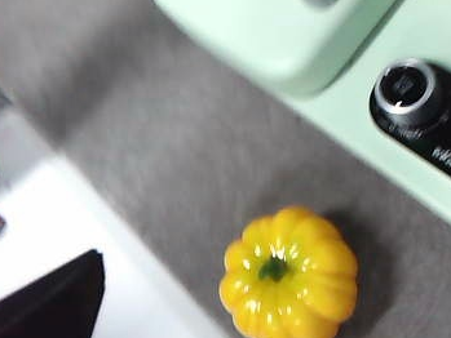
viewer distance to the desk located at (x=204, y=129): 45.3 centimetres.
the pumpkin breadth: 7.8 centimetres.
